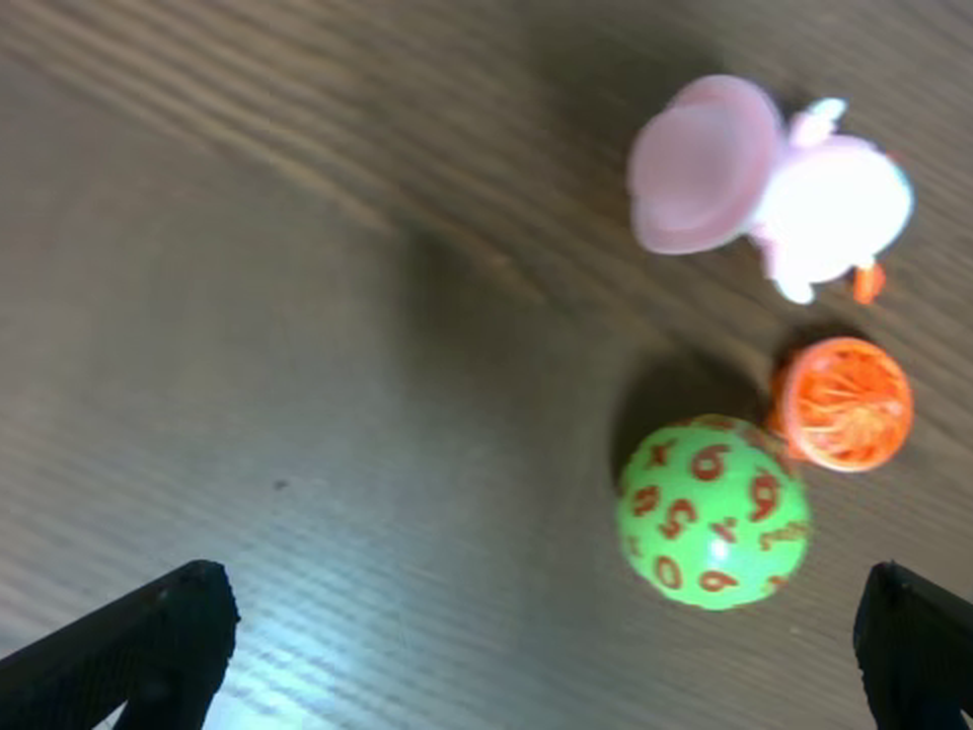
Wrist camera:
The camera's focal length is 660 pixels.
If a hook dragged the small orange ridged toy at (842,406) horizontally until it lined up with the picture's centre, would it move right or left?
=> left
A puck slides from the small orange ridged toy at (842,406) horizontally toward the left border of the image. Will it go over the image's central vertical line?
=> yes
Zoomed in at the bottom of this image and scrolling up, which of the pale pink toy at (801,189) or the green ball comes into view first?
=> the green ball
